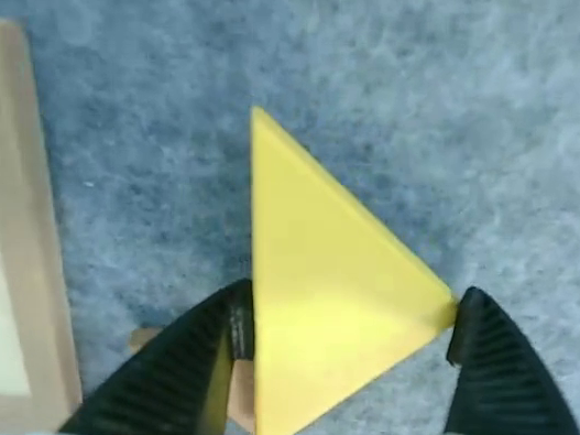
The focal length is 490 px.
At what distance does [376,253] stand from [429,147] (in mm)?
26

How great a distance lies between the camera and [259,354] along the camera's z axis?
4.43 inches

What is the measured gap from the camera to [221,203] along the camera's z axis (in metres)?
0.117

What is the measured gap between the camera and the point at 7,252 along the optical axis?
0.116 metres

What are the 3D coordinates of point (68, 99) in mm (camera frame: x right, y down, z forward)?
(-47, -25, 105)

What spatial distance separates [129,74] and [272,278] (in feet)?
0.168

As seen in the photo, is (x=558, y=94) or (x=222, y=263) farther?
(x=222, y=263)

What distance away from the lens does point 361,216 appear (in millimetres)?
100

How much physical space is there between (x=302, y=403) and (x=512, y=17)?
0.094 meters

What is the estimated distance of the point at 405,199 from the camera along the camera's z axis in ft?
0.374

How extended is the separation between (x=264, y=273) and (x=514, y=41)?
0.220 ft

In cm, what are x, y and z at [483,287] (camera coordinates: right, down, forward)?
(4.9, 1.8, 12.6)

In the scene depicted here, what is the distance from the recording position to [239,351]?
0.112m

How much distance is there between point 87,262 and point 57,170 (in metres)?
0.026

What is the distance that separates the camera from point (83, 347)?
0.144 metres

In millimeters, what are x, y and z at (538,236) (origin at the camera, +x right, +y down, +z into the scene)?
(59, 4, 117)

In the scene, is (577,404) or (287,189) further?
(577,404)

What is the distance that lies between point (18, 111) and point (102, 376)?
8.5 centimetres

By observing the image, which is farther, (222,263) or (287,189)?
(222,263)

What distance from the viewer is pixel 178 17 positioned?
9.5 centimetres

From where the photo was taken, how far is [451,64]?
0.318 ft
